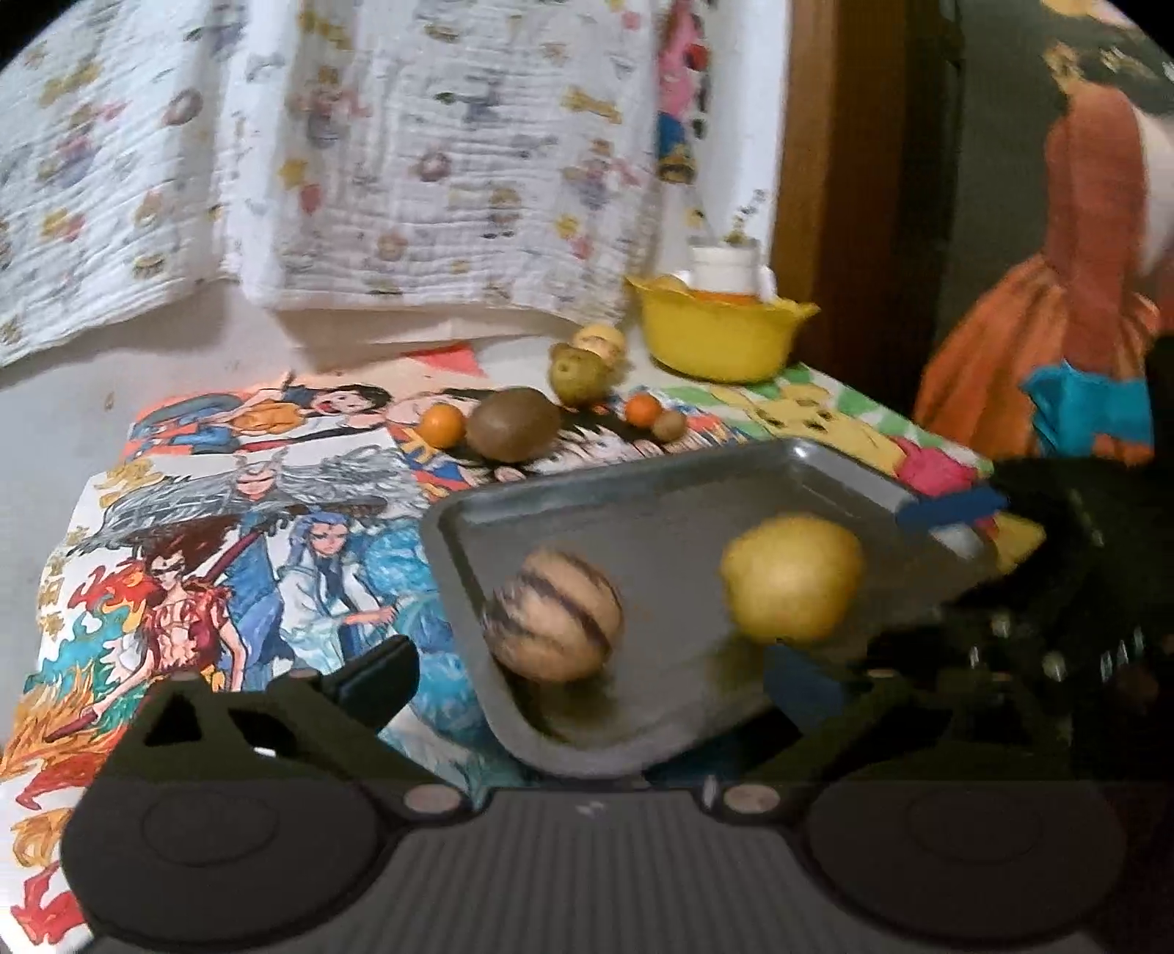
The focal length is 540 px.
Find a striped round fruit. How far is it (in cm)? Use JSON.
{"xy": [558, 624], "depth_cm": 18.0}
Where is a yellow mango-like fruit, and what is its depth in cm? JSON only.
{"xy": [793, 580], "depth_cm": 19.7}
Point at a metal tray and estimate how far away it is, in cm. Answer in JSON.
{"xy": [661, 485], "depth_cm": 35.6}
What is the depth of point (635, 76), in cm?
46.4
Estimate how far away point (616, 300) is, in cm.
61.8
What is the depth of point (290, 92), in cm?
29.7
